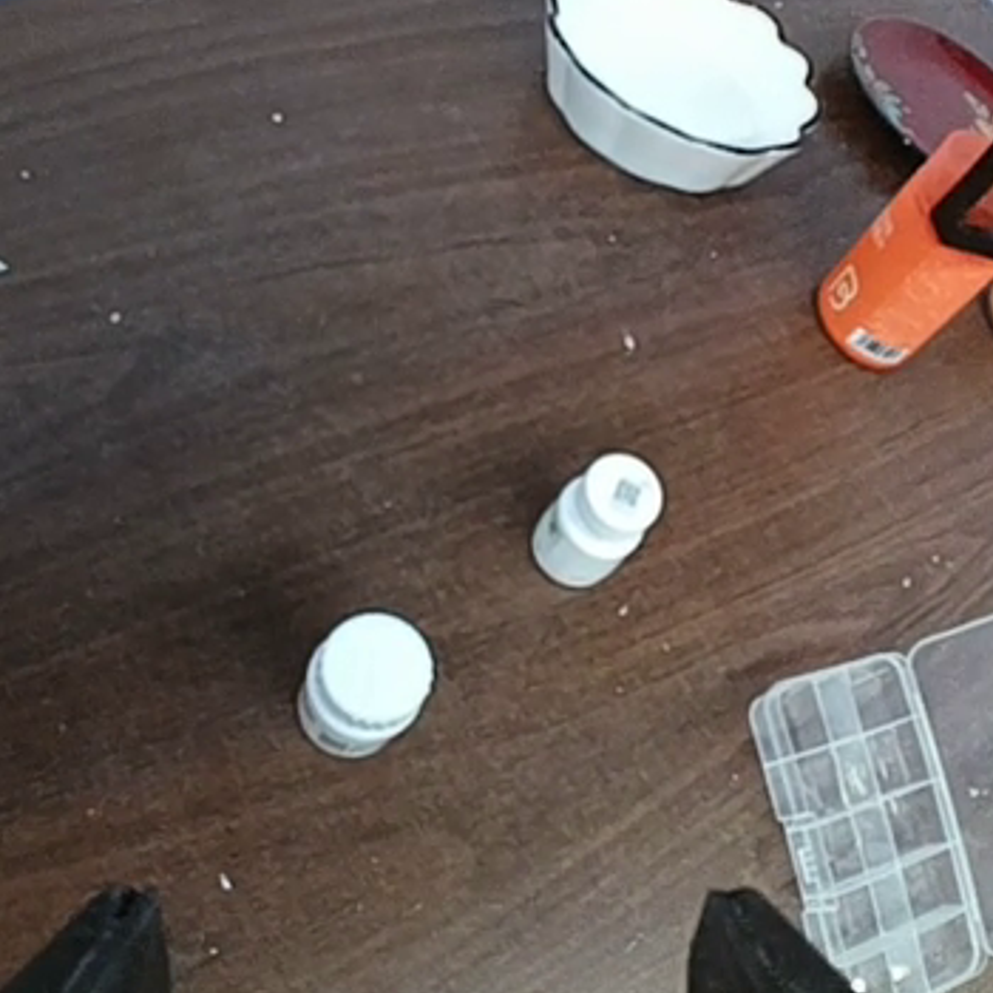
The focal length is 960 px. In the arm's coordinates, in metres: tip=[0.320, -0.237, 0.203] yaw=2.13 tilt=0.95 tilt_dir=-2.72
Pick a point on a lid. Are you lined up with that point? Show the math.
Lid: pixel (937, 781)
Spot straight below the gripper: (312, 938)
Offset right in the picture ≈ 0.226 m
Offset up in the picture ≈ 0.044 m
Picture right, in the arm's axes = (cos(yaw), sin(yaw)) = (cos(2.13), sin(2.13)) = (-0.531, 0.848)
Picture up, in the arm's axes = (-sin(yaw), cos(yaw)) = (-0.848, -0.531)
Move = offset right * picture right + offset up * picture up = 0.226 * (-0.531, 0.848) + 0.044 * (-0.848, -0.531) = (-0.157, 0.168) m
Target = tip + move = (0.320, -0.237) + (-0.157, 0.168) = (0.163, -0.069) m
Length of the move = sqrt((-0.157)^2 + 0.168^2) = 0.230 m
Lined up (within 0.02 m)? 0.230 >= 0.02, so no
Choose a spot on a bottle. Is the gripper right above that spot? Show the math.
Bottle: pixel (602, 517)
Spot straight below the gripper: (312, 938)
Offset right in the picture ≈ 0.078 m
Offset up in the picture ≈ 0.122 m
Picture right, in the arm's axes = (cos(yaw), sin(yaw)) = (cos(2.13), sin(2.13)) = (-0.531, 0.848)
Picture up, in the arm's axes = (-sin(yaw), cos(yaw)) = (-0.848, -0.531)
Move = offset right * picture right + offset up * picture up = 0.078 * (-0.531, 0.848) + 0.122 * (-0.848, -0.531) = (-0.145, 0.001) m
Target = tip + move = (0.320, -0.237) + (-0.145, 0.001) = (0.175, -0.236) m
Length of the move = sqrt((-0.145)^2 + 0.001^2) = 0.145 m
Lined up (within 0.02 m)? 0.145 >= 0.02, so no
